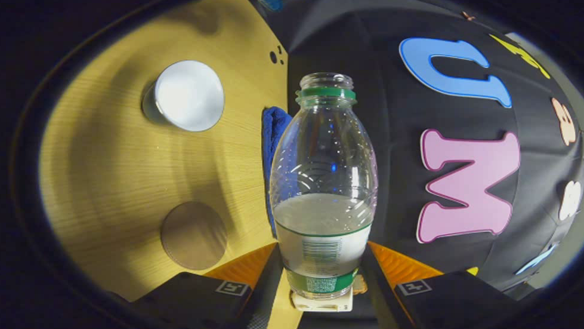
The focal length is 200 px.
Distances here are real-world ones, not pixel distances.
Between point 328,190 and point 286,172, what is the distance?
25 millimetres

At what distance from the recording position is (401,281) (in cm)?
7.1

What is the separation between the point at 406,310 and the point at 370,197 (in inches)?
2.76

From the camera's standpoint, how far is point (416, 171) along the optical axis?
0.468m

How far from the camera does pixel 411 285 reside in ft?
0.198

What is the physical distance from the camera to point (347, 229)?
9.6 centimetres

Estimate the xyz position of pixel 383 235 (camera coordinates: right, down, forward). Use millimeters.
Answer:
(265, 230, 494)

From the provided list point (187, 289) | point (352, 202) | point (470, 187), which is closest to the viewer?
point (187, 289)

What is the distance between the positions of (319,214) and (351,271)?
6.2 centimetres

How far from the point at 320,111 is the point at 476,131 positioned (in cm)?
57.6

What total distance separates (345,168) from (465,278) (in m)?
0.092

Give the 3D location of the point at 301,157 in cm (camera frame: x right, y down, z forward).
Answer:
(0.5, -0.4, 9.8)

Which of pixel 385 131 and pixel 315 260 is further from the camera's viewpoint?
pixel 385 131

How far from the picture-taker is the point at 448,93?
419 mm

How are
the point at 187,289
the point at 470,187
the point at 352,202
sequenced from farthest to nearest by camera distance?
the point at 470,187 → the point at 352,202 → the point at 187,289

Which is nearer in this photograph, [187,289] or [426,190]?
[187,289]

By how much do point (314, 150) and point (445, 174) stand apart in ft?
1.702

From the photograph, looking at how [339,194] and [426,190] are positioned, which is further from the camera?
[426,190]

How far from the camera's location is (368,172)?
99mm

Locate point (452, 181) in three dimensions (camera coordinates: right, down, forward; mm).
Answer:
(432, 35, 403)

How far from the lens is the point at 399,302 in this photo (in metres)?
0.055

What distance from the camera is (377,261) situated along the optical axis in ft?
0.322

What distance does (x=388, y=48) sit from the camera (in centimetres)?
50.3
